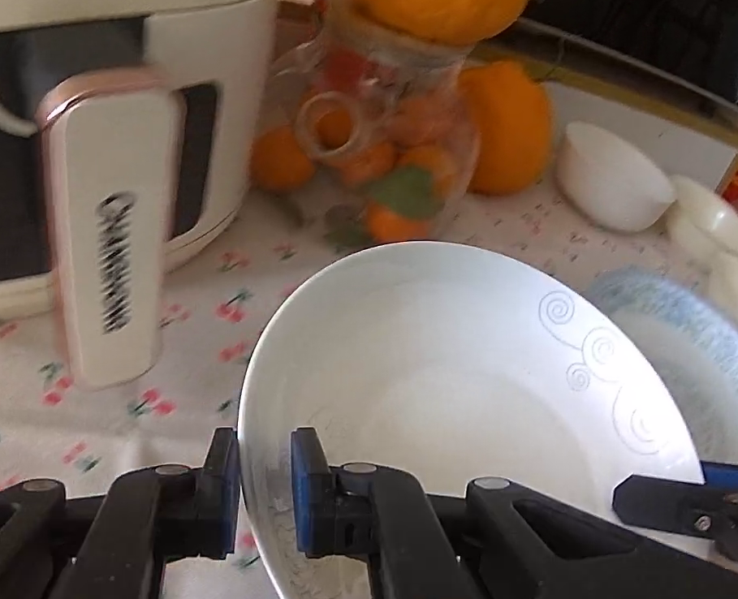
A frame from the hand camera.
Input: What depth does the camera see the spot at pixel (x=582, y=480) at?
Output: roughly 0.205 meters
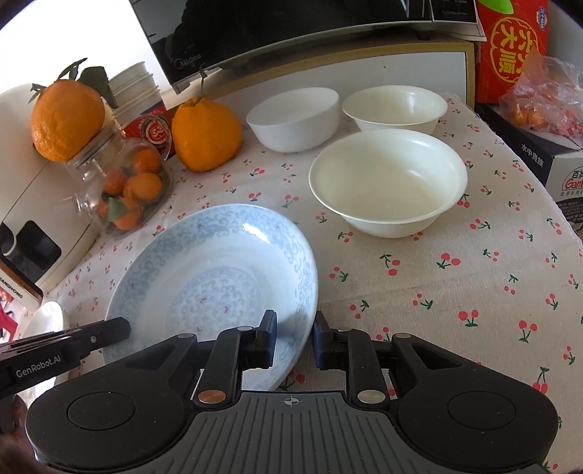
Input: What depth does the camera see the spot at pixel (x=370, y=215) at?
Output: roughly 0.211 meters
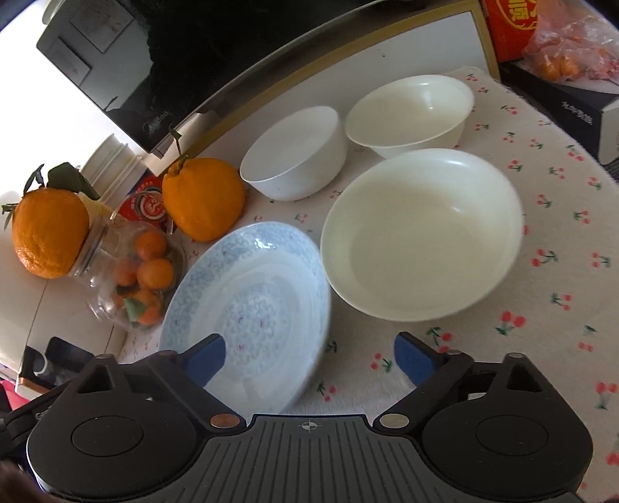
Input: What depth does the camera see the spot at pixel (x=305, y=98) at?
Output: roughly 0.315 meters
